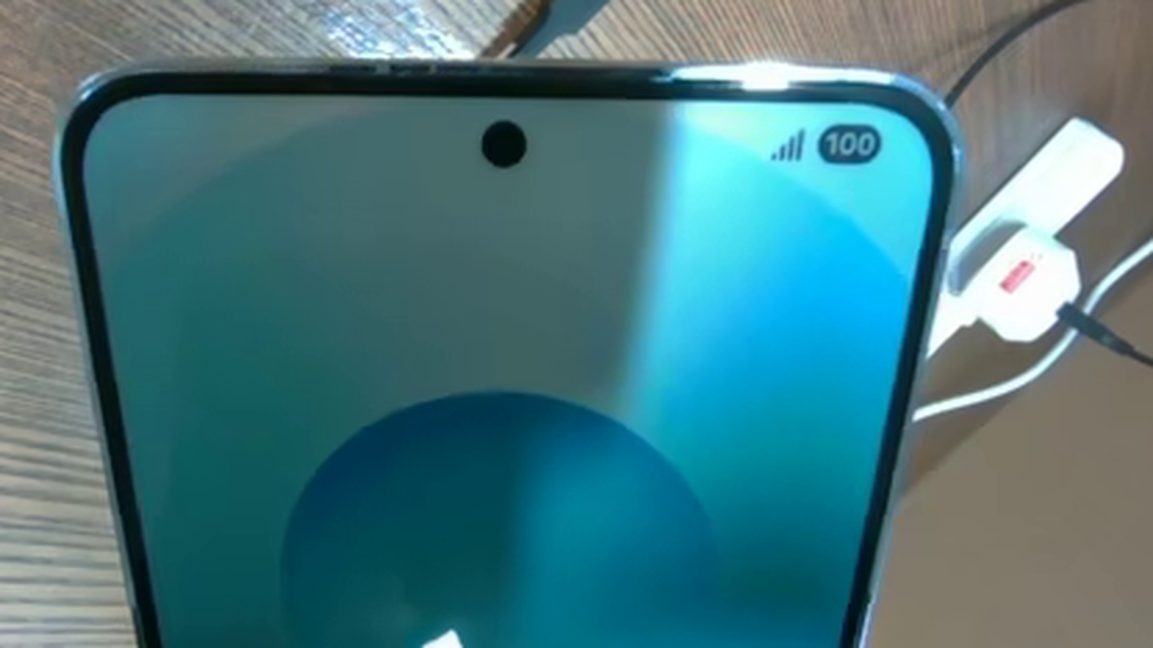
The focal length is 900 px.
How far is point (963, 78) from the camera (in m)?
0.355
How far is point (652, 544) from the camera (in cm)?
8.5
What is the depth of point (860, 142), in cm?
7.2
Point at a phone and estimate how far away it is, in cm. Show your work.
Pixel: (508, 306)
Edge pixels: (112, 477), (891, 477)
Size in the image = 891 - 112 = 779 px
Real size ≈ 7.1 cm
Distance from the camera = focal length · real size / size in the image = 900 · 7.1 / 779 = 8.2 cm
